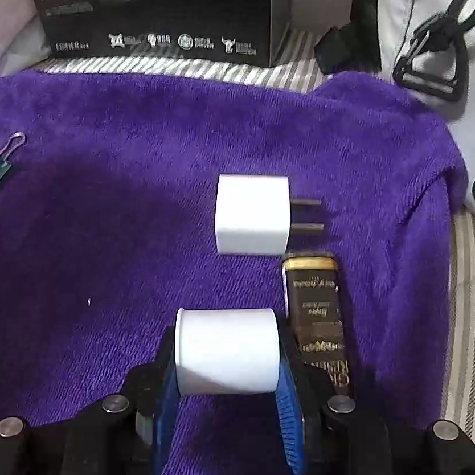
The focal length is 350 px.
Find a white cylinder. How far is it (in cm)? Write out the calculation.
Position in the image: (225, 350)
Endpoints: (228, 310), (228, 393)
Apparent size = 393 - 310 = 83 px
Real size ≈ 2.6 cm
Distance = focal length * real size / apparent size = 350 * 2.6 / 83 = 11.0 cm
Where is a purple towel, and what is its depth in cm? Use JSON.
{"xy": [99, 242], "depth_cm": 15.7}
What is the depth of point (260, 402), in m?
0.12
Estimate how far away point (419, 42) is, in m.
0.10
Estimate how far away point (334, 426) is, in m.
0.07
